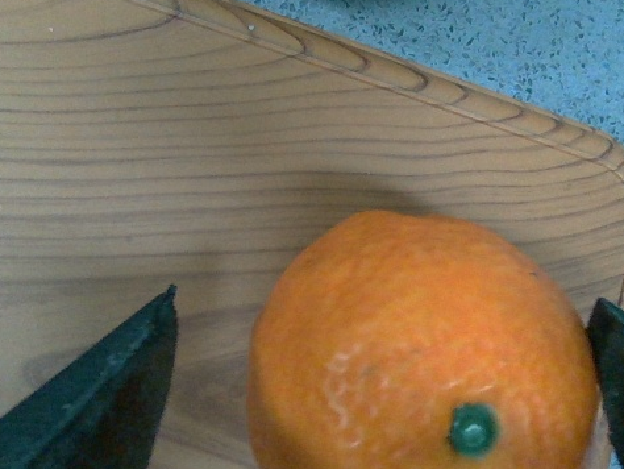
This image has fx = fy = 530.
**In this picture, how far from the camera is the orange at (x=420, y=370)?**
8.1 cm

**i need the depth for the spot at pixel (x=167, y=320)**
9.4 cm

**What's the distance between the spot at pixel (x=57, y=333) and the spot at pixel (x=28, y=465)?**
9.2 cm

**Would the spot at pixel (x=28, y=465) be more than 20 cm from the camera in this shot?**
Nope

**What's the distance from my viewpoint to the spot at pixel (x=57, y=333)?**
14.6 cm

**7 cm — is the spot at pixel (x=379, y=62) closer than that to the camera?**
Nope

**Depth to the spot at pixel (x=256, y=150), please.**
15.6 cm

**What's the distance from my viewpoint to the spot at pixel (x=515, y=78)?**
18.0 cm

